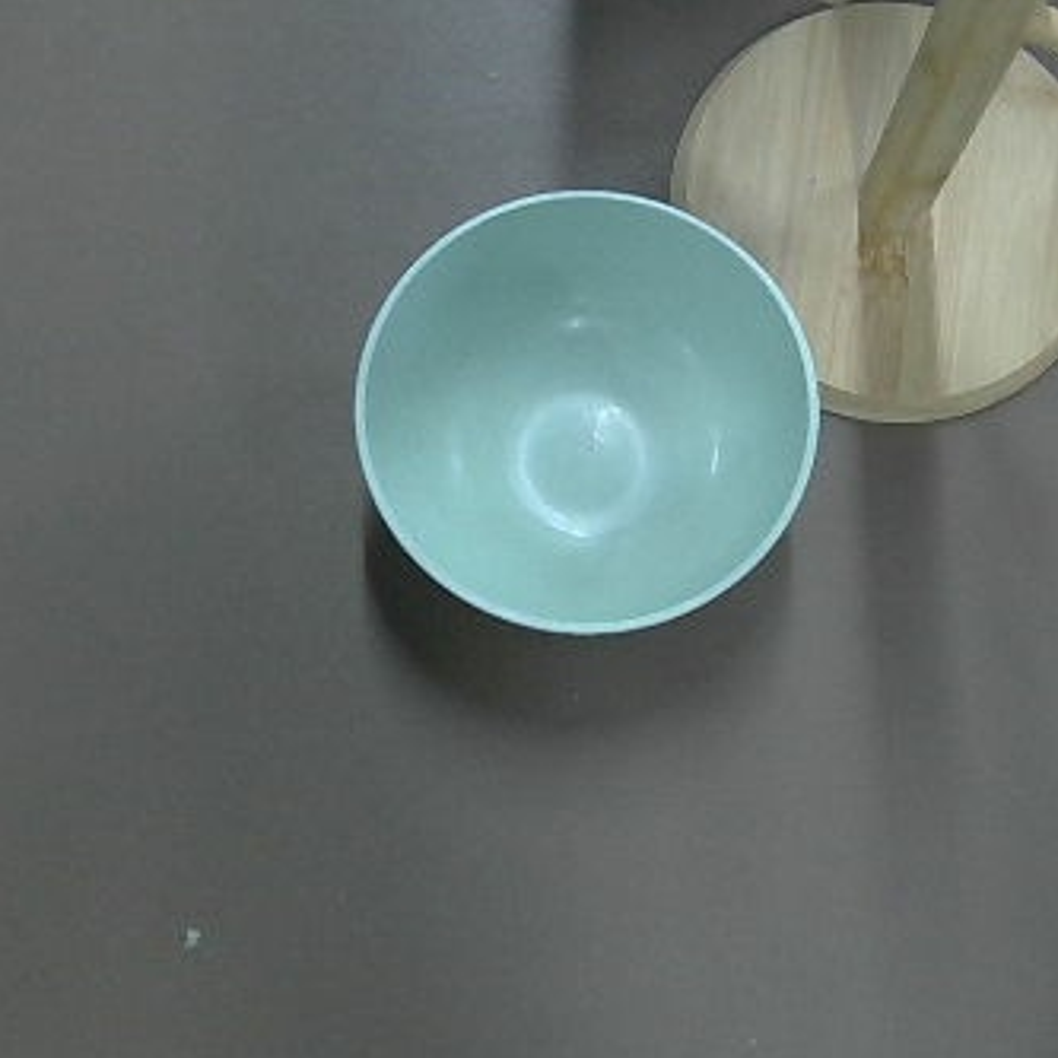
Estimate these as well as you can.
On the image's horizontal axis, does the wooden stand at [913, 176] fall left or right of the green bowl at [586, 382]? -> right
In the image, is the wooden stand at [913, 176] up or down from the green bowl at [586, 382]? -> up
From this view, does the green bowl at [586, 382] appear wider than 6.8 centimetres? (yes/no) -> yes
